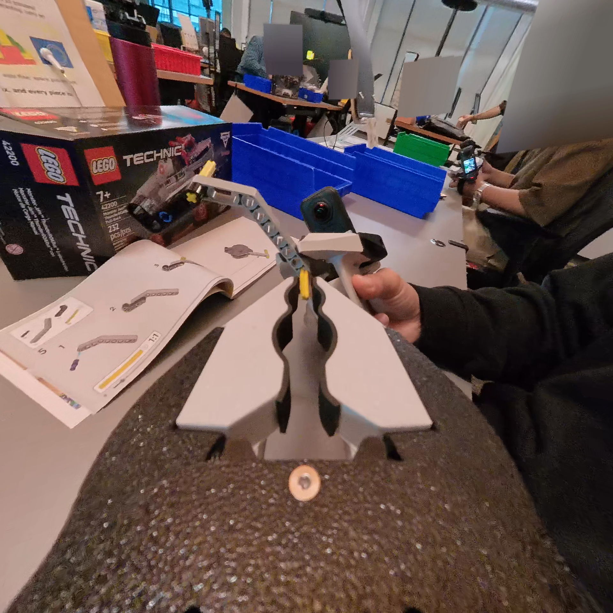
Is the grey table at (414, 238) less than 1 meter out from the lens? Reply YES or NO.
YES.
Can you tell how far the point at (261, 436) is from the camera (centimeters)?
7 centimeters.
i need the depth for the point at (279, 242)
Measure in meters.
0.14 meters.
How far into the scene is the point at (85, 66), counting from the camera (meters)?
0.32 meters.
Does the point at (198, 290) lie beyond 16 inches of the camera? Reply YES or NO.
NO.
